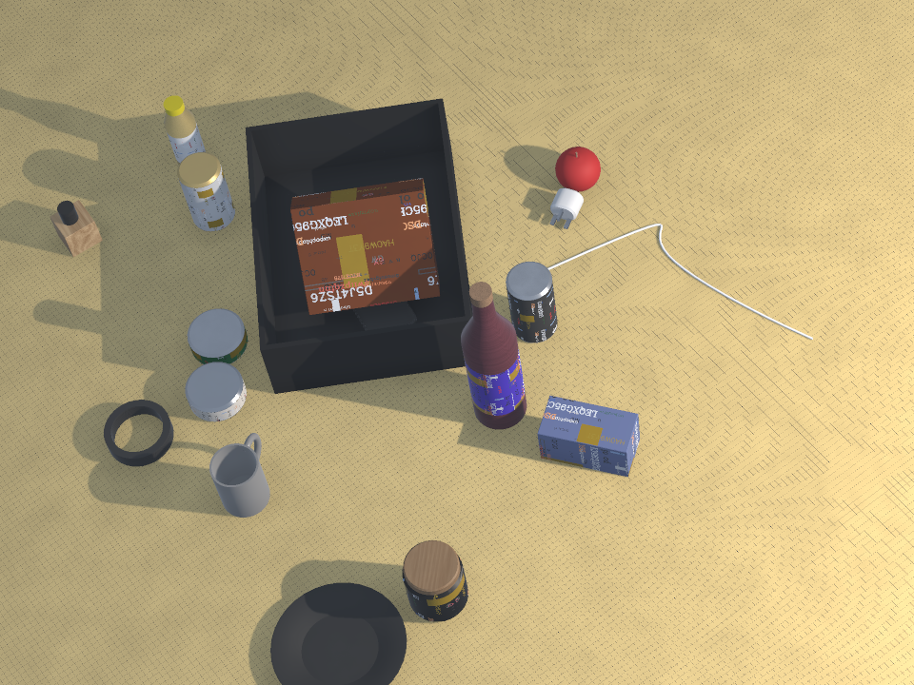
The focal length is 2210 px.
* **camera-to-plate at (339, 637) distance:** 3.0m
* **the spot at (115, 27)/the box at (588, 436) closer to camera:** the box at (588, 436)
* **the cylinder at (68, 212) camera range:** 3.3m
* **the box at (588, 436)–the cylinder at (68, 212) distance:** 0.9m
* **depth of the can at (215, 391):** 3.2m
* **depth of the spot at (599, 425):** 3.0m
* **the spot at (704, 15) observed depth:** 3.5m
